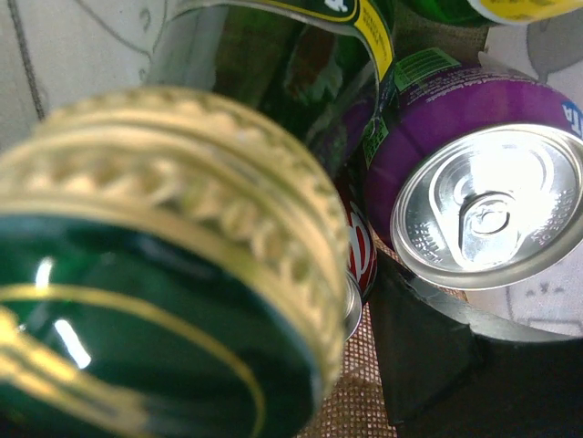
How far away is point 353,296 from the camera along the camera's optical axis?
4.28 inches

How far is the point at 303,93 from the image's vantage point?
0.067 metres

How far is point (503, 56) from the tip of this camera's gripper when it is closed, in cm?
13.1

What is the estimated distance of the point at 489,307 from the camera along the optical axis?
0.149m

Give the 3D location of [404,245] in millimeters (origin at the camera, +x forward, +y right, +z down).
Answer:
(106, 34, 7)

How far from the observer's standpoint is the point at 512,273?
0.110 m

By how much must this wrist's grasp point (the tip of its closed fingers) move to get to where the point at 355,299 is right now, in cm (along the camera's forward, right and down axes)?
(-4.0, 2.2, 0.8)

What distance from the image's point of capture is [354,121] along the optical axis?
81 mm

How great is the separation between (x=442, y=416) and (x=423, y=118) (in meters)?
0.072

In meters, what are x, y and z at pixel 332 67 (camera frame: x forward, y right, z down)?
(0.070, 0.008, -0.030)

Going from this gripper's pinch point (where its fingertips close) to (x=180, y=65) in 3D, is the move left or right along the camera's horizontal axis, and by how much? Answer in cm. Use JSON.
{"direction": "left", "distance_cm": 1.9}

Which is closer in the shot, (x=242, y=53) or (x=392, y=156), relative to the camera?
(x=242, y=53)

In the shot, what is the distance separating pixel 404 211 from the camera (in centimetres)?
9.9

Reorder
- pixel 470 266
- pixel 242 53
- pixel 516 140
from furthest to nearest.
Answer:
pixel 470 266
pixel 516 140
pixel 242 53

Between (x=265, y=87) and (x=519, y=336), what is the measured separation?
0.207ft

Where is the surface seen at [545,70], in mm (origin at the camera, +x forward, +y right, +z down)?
(135, 97, -57)

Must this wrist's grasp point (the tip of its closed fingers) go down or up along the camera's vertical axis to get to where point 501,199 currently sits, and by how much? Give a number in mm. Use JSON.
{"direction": "up", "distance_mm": 22}

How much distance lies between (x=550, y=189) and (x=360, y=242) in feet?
0.174

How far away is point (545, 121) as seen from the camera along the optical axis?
8.5 cm

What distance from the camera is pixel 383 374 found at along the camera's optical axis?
0.399ft

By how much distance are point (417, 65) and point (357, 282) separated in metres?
0.073

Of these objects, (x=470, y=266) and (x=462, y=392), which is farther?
(x=470, y=266)

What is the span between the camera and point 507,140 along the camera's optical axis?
86 millimetres

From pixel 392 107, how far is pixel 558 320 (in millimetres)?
88

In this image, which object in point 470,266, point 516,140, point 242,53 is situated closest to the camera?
point 242,53

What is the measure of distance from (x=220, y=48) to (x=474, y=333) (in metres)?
0.070

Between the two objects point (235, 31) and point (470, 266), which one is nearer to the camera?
point (235, 31)
